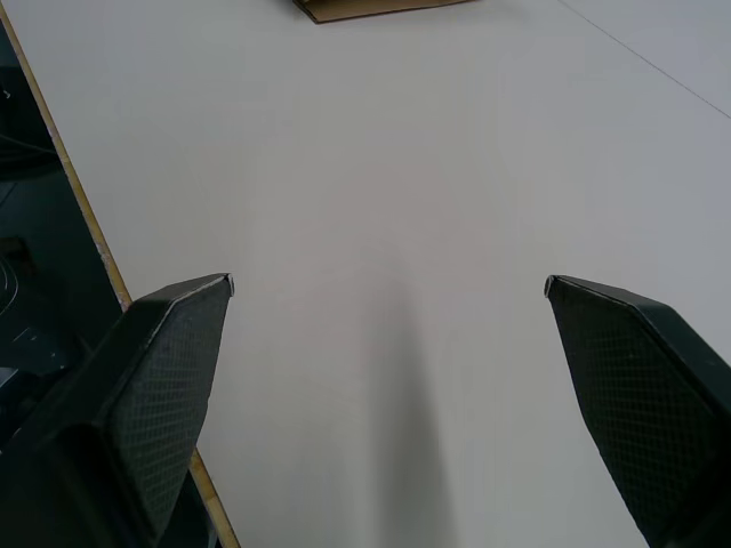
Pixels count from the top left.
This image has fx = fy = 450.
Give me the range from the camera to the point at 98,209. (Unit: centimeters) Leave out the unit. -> 17.8
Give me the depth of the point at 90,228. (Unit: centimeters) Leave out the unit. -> 17.3
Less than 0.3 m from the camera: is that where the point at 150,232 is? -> yep
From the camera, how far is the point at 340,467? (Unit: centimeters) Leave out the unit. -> 13.4
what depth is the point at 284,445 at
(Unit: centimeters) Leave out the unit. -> 13.5
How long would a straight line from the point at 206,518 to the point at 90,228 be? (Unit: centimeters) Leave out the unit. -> 11.6
